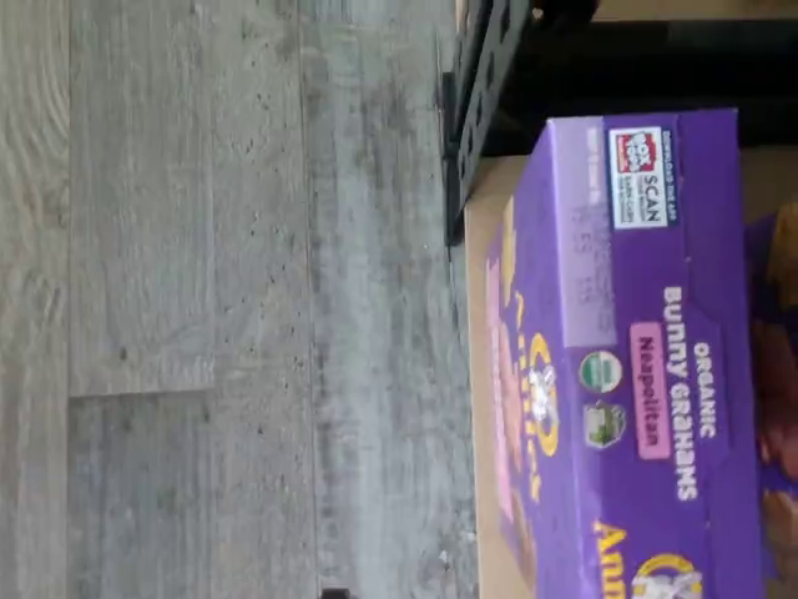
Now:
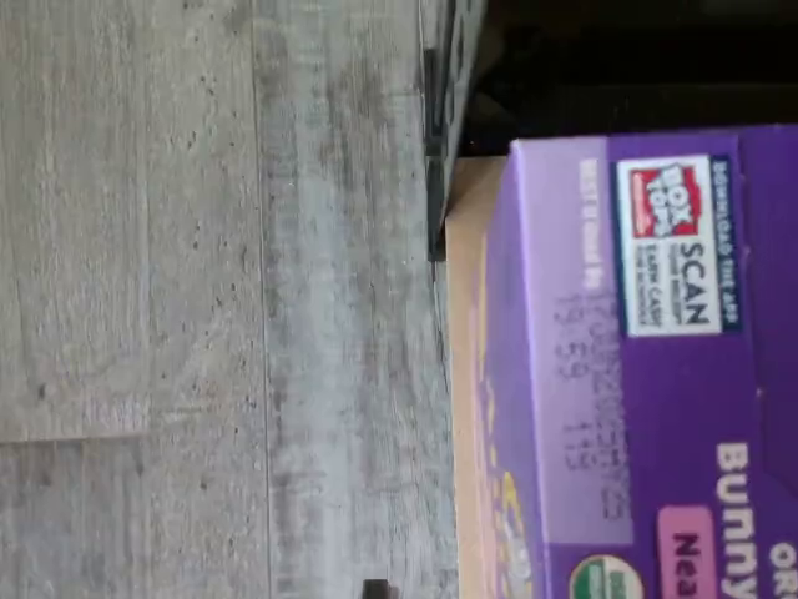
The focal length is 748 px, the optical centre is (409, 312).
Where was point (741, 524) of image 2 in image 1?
[677, 332]
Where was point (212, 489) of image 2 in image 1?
[267, 434]
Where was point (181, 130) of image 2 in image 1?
[240, 138]
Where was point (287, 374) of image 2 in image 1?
[329, 340]
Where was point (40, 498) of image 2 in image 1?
[122, 442]
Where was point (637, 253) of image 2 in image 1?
[620, 182]
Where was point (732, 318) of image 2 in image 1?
[673, 218]
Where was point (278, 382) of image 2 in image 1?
[321, 346]
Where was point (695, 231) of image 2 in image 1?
[652, 169]
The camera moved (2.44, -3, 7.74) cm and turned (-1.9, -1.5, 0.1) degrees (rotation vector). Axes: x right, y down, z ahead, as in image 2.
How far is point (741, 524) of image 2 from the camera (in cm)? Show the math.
In image 1: (677, 332)
Lens distortion: small
Corrected for the turn = (677, 332) rotated by (1.9, 1.5, -0.1) degrees = (699, 307)
Shift in y = 307 − 524 = -217 px
Pixels from centre = 307 − 312 = -5 px
Depth = (focal length × move down − pixels from centre × move ahead) ÷ shift = (748 × (-3) − (-5) × 7.74) ÷ (-217) = (-2244 − (-38.7)) ÷ (-217) = -2205.3 ÷ (-217) = 10.2 cm
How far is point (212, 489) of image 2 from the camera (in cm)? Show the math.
In image 1: (267, 434)
Lens distortion: small
Corrected for the turn = (267, 434) rotated by (1.9, 1.5, -0.1) degrees = (288, 408)
Shift in y = 408 − 489 = -81 px
Pixels from centre = 408 − 312 = 96 px
Depth = (focal length × move down − pixels from centre × move ahead) ÷ shift = (748 × (-3) − 96 × 7.74) ÷ (-81) = (-2244 − 743.04) ÷ (-81) = -2987.04 ÷ (-81) = 36.9 cm
